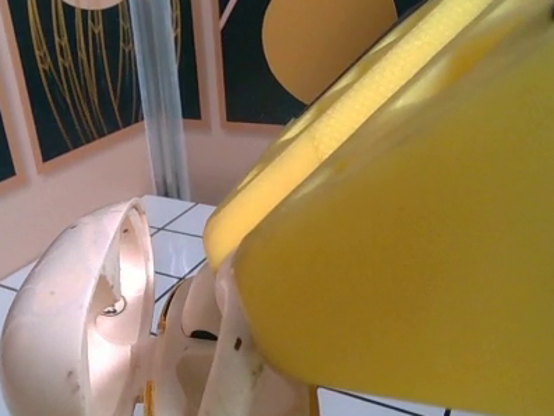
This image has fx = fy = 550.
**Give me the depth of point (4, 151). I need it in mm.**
about 604 millimeters

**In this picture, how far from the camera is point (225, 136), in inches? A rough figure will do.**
about 33 inches

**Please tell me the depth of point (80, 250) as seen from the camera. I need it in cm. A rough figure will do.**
about 7 centimeters

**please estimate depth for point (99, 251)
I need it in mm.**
about 70 millimeters

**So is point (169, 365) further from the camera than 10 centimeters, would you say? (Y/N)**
N

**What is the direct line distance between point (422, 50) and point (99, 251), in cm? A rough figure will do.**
about 5 centimeters

